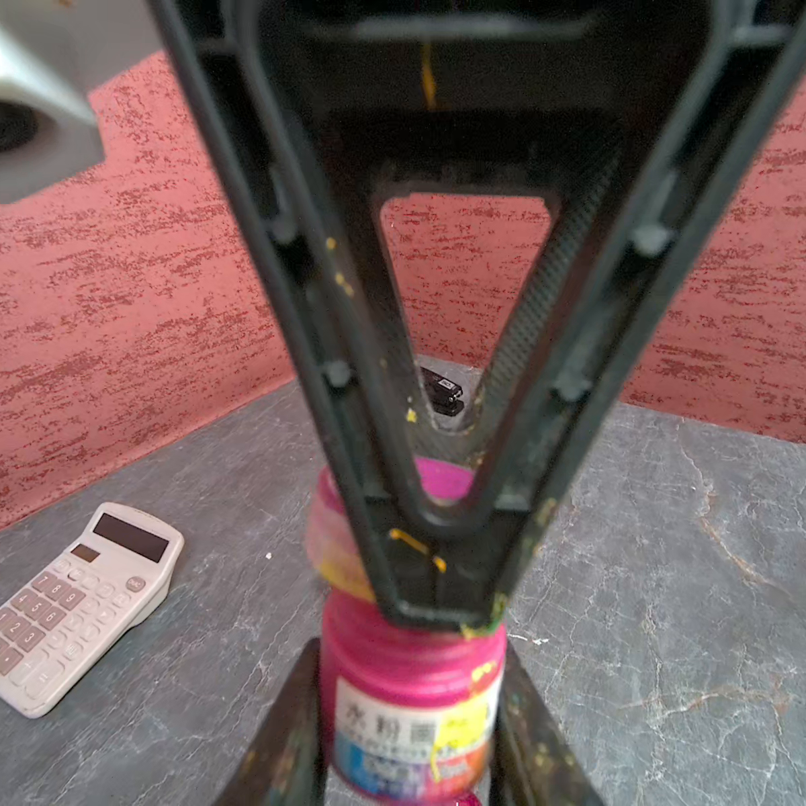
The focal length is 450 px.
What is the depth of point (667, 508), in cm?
44.4
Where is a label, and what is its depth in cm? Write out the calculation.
Pixel: (406, 753)
Edges: (334, 739), (490, 736)
Apparent span = √((490 - 334)² + (739 - 736)²) = 156 px
Real span ≈ 2.4 cm
Distance = focal length · real span / apparent span = 450 · 2.4 / 156 = 6.9 cm
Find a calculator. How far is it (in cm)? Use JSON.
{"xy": [97, 592], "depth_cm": 37.4}
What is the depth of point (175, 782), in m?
0.28
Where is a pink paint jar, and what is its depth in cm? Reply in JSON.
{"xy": [406, 684], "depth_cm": 6.4}
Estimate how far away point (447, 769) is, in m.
0.07
